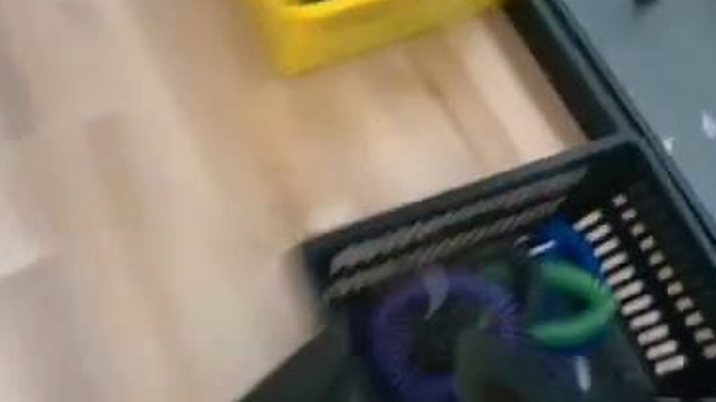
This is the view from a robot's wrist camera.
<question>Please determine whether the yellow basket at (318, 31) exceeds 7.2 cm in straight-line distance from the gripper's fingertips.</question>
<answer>Yes.</answer>
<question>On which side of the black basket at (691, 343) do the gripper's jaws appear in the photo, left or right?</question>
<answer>left</answer>
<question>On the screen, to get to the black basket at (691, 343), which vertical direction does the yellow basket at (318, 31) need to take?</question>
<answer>down</answer>
